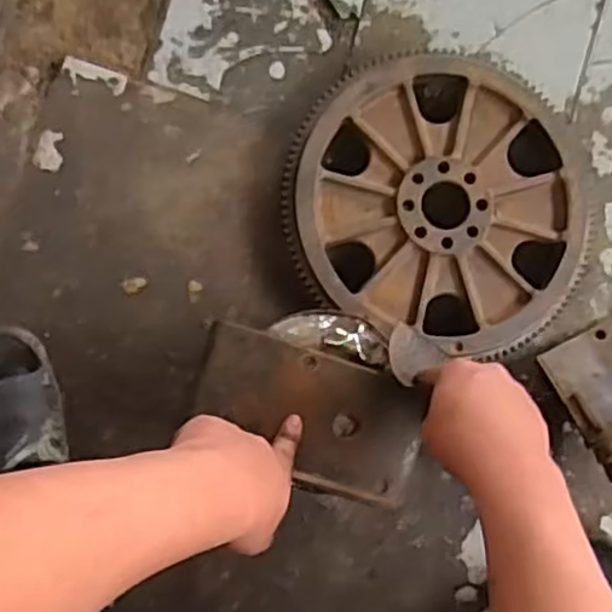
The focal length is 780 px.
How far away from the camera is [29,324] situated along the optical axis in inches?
29.99

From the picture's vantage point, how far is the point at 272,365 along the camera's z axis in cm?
62.1

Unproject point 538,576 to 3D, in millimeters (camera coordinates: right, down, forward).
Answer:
(136, 157, 436)

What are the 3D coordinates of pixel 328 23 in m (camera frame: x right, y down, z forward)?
(0.023, -0.284, 0.835)

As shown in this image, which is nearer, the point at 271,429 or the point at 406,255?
the point at 271,429

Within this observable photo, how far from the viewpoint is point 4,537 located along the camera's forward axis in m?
0.302

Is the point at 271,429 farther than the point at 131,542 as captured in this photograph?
Yes

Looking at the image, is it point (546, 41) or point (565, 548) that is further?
point (546, 41)

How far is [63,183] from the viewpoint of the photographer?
0.776 m

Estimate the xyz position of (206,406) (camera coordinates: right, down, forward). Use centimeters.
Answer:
(-8.1, 8.2, 62.3)

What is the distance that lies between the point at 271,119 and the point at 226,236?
0.128 meters

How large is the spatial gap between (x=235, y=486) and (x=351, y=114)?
452 millimetres

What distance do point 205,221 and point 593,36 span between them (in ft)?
1.505

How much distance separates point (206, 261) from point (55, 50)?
25.2 centimetres

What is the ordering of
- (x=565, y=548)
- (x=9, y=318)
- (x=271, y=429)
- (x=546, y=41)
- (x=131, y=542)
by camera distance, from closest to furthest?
(x=131, y=542) → (x=565, y=548) → (x=271, y=429) → (x=9, y=318) → (x=546, y=41)

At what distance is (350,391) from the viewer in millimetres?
636

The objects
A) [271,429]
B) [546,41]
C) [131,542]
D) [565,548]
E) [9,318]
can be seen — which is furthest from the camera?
[546,41]

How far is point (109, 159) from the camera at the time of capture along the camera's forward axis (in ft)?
2.583

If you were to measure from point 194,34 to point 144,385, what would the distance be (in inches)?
13.85

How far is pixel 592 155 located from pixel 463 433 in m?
0.470

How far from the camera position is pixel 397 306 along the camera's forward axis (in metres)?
0.779

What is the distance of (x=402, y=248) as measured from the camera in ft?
2.566

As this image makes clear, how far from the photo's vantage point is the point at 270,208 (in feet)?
2.648
